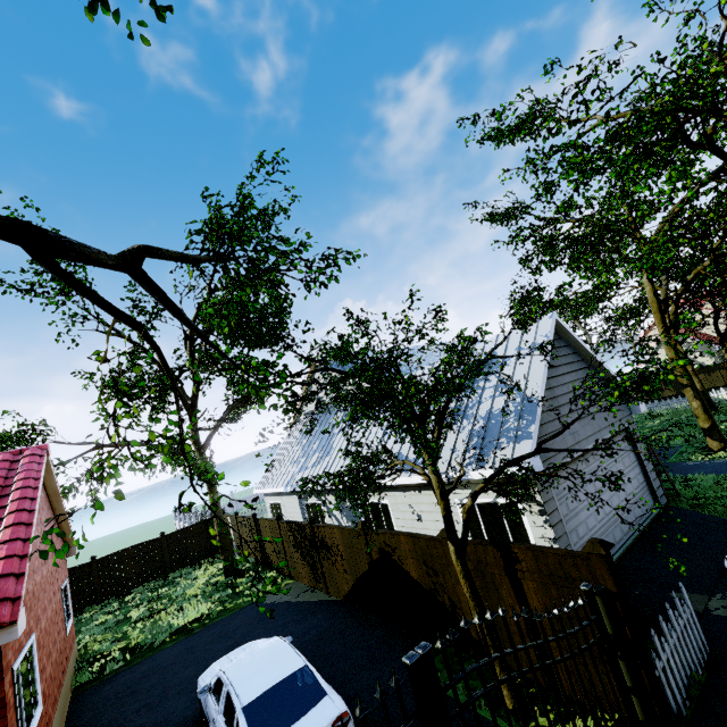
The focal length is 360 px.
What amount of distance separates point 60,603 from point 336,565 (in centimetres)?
836

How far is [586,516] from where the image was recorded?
8711 mm

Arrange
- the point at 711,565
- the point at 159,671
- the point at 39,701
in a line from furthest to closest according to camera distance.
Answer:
the point at 159,671 → the point at 711,565 → the point at 39,701

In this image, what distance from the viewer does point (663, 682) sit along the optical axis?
16.9 ft

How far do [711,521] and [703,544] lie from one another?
1.35m

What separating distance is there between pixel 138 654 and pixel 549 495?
1378 centimetres

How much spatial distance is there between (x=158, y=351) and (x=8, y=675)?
6.38 meters

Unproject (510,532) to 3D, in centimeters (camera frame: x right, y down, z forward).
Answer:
(347, 397, 856)

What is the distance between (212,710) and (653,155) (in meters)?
15.3

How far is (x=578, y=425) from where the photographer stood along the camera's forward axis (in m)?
9.55

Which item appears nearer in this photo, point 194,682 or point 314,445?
point 194,682

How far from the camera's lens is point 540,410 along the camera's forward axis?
27.1ft

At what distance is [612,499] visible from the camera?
31.4ft

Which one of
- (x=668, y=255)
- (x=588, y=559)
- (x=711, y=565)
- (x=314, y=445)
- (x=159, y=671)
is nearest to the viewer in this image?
(x=588, y=559)

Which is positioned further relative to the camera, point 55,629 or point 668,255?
point 668,255

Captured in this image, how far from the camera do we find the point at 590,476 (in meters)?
9.32

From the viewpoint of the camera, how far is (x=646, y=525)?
9.92 m

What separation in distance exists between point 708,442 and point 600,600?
16134 mm

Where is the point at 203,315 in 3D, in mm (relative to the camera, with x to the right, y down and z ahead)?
(-3094, -936, 7047)

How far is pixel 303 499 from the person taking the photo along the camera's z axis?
17469 mm

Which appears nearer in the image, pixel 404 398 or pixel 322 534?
pixel 404 398

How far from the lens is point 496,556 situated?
6648mm

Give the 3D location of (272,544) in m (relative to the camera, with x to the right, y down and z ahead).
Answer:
(-4.12, 8.16, 16.38)
